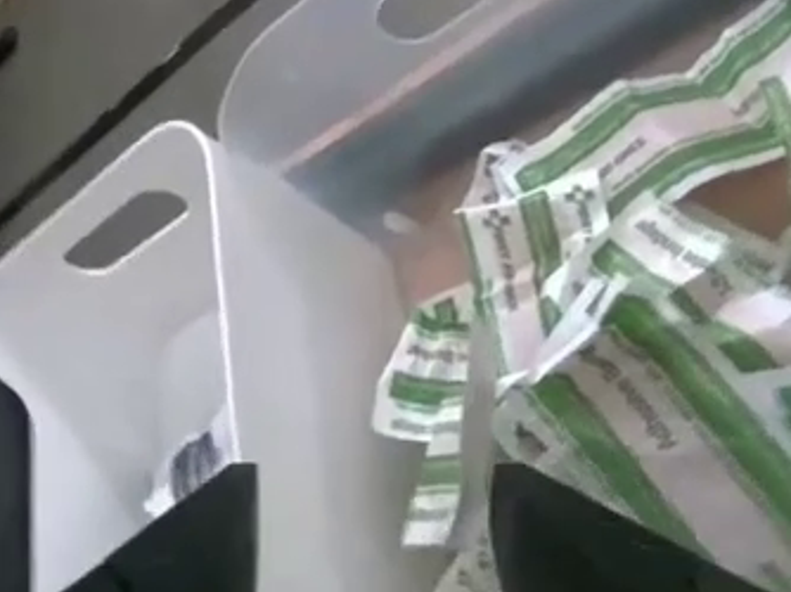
**Question:** If I'm the end effector, what's the offset to the white bin seen at (x=254, y=261) from my fingertips? No need to be exact.
**Answer:** left 2cm, up 1cm, forward 9cm

